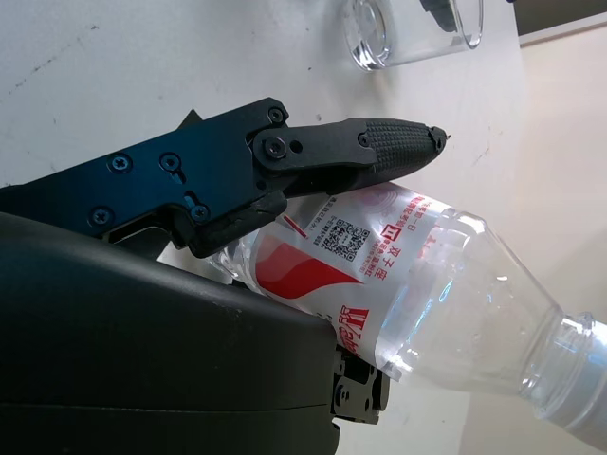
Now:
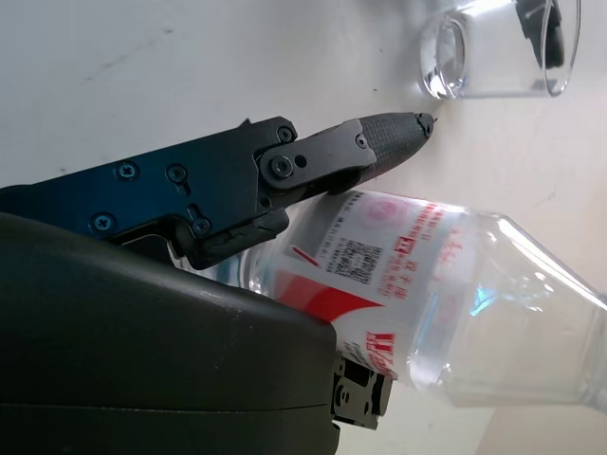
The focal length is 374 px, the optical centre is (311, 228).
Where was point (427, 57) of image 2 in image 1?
[352, 32]
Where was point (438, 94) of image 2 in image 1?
[369, 66]
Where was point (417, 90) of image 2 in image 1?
[349, 65]
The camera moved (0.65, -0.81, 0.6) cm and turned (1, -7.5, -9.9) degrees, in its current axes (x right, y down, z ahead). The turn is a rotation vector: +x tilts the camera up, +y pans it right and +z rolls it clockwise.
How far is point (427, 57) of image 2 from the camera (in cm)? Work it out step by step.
In image 1: (352, 32)
Lens distortion: small
Without the rotation = (352, 32) rotated by (-1, 7.5, 9.9) degrees = (435, 49)
Shift in x = 435 − 427 = 8 px, too small to triangulate
Depth by eye ≈ 23.9 cm
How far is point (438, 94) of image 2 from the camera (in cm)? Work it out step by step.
In image 1: (369, 66)
Lens distortion: small
Without the rotation = (369, 66) rotated by (-1, 7.5, 9.9) degrees = (447, 85)
Shift in x = 447 − 438 = 9 px, too small to triangulate
Depth by eye ≈ 25.2 cm
